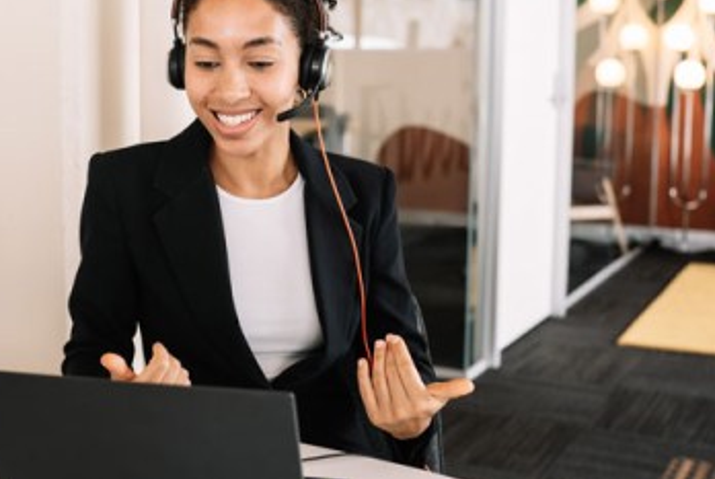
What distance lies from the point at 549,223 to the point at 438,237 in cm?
125

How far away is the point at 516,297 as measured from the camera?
552 centimetres

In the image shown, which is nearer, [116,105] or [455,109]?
[116,105]

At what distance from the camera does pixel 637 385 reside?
4879mm

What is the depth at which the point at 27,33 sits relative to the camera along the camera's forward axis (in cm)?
239

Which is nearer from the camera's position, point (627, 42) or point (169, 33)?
point (169, 33)

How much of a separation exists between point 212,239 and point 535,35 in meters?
3.84

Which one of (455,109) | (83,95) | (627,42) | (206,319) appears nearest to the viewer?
(206,319)

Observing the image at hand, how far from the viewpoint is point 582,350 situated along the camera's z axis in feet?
17.9

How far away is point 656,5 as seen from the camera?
317 inches

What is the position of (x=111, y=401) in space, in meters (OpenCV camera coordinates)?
(-0.22, 0.15, 1.10)

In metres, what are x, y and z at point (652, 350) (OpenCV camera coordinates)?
(1.29, 0.49, 5.46)

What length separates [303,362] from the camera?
1.92 m

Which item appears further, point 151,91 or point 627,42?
point 627,42

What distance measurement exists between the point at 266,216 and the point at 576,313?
4441 mm

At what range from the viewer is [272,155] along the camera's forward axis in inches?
79.1

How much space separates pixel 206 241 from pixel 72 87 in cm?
65

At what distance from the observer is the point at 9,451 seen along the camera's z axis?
1.18 meters

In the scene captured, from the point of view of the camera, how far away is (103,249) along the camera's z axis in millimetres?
1955

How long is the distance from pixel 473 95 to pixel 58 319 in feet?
8.97

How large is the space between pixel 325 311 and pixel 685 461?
7.81ft

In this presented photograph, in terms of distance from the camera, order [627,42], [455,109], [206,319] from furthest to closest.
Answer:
[627,42] > [455,109] > [206,319]

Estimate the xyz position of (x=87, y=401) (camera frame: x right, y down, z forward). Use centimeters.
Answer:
(-25, 15, 111)
